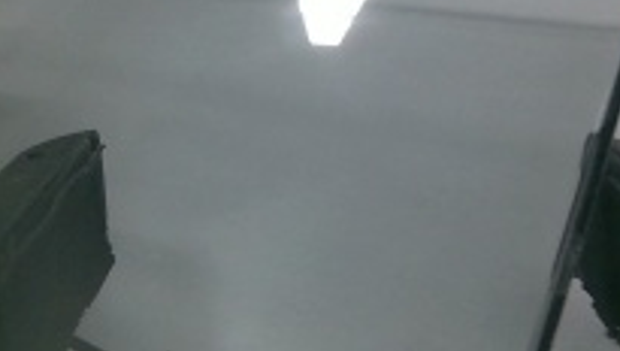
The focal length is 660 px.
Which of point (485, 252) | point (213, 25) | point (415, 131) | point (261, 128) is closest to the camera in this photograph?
point (485, 252)

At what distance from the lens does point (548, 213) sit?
0.351 ft

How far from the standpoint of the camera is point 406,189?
0.408 ft

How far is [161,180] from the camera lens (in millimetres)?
156

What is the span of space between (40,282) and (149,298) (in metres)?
0.058

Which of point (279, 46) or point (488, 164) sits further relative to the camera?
point (279, 46)

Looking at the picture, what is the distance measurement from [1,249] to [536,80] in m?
0.105

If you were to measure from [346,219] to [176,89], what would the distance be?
73 mm

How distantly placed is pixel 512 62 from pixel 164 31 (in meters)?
0.102

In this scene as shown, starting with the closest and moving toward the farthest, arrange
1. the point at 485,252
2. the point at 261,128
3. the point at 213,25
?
the point at 485,252 < the point at 261,128 < the point at 213,25

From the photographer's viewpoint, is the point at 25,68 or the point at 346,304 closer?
the point at 346,304

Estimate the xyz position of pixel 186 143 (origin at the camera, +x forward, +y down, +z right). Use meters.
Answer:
(0.162, -0.008, -0.031)

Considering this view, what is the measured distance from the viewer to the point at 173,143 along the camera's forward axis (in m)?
0.163

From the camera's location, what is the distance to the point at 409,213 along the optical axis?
0.119 metres

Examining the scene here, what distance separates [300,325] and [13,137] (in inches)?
4.63

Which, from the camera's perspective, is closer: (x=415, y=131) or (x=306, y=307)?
(x=306, y=307)

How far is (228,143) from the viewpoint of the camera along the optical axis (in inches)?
6.15

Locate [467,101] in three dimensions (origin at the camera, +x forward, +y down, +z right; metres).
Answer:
(0.136, -0.015, 0.032)

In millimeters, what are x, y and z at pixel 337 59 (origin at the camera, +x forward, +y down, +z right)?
(162, -29, 7)

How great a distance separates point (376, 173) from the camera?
0.130 m

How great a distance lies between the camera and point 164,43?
188 mm

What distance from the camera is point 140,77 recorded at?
0.598 feet

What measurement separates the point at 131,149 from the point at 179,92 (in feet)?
0.067
